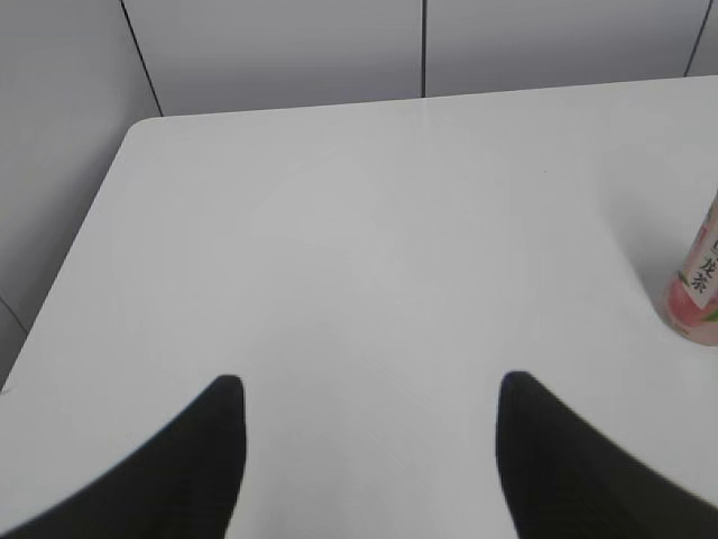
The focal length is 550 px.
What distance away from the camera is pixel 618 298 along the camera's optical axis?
1.575 ft

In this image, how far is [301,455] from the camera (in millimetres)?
391

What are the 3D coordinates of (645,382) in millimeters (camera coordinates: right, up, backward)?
(216, -99, -419)

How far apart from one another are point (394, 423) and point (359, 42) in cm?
57.1

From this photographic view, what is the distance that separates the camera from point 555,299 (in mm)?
483

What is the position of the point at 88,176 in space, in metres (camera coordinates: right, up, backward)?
(-0.327, 0.089, -0.672)

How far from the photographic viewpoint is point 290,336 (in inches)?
18.44

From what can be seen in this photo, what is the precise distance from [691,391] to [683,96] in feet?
1.511

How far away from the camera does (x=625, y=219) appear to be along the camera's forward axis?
55.3 cm

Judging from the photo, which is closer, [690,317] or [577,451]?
[577,451]

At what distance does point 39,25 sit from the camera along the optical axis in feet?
1.918

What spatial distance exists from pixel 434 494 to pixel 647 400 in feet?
0.573

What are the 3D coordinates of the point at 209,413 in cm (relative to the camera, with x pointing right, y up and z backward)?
(-2.7, -2.9, -9.9)

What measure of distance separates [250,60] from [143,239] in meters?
0.359

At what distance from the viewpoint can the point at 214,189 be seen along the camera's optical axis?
24.77 inches

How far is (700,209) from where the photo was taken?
557 mm

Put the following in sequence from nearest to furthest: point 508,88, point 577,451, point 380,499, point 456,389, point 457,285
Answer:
point 577,451 < point 380,499 < point 456,389 < point 457,285 < point 508,88

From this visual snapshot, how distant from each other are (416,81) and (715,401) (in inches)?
22.99

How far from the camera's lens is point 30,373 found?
0.457 metres

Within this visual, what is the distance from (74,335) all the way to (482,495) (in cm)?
36.1

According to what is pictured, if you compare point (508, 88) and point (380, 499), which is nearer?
point (380, 499)

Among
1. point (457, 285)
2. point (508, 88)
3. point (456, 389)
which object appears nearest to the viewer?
point (456, 389)

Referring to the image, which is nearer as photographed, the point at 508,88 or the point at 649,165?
the point at 649,165
